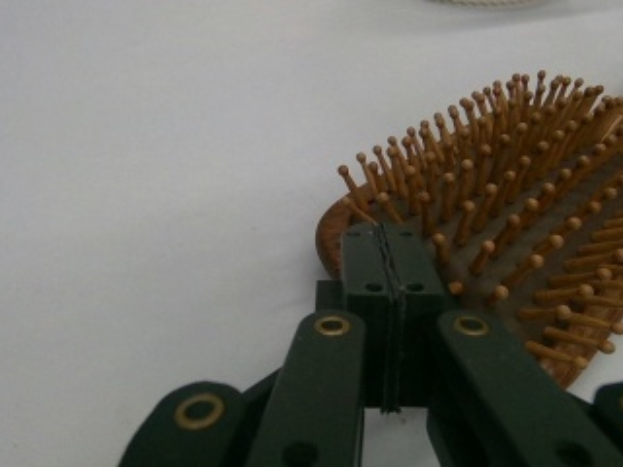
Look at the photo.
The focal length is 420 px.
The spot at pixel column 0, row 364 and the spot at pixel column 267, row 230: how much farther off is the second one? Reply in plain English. The spot at pixel column 267, row 230 is farther by 32 mm.
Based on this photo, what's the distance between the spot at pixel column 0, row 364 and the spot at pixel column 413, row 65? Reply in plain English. 216 mm or so.
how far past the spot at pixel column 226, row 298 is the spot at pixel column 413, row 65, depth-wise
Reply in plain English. Something like 93 mm.
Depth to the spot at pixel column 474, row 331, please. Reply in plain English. 69 mm.
